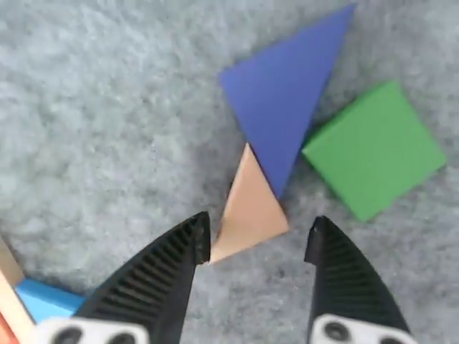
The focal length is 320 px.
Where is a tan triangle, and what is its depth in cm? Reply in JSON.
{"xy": [249, 209], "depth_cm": 12.2}
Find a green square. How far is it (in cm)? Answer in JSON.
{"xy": [373, 150], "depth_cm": 11.2}
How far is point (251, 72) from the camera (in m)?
0.110
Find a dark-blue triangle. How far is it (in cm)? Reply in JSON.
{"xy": [287, 94], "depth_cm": 11.1}
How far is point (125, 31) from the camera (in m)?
0.116
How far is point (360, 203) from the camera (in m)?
0.116
